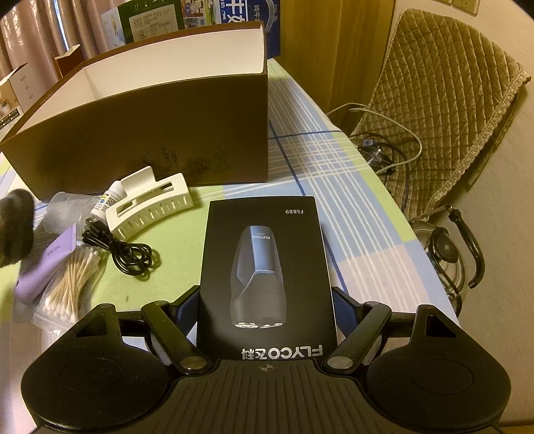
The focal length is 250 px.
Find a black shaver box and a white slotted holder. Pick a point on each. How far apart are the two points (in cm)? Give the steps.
Black shaver box: pixel (266, 306), depth ≈ 12.2 cm
White slotted holder: pixel (151, 199), depth ≈ 21.0 cm
Difference across the image ≈ 12.5 cm
Depth difference = 21.0 − 12.2 = 8.8 cm
Total distance = √(difference across the image² + depth difference²) = √(12.5² + 8.8²) = 15.3 cm
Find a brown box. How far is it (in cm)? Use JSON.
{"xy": [179, 101], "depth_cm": 16.7}
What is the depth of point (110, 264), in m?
0.204
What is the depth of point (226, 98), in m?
0.169
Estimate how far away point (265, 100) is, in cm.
17.2
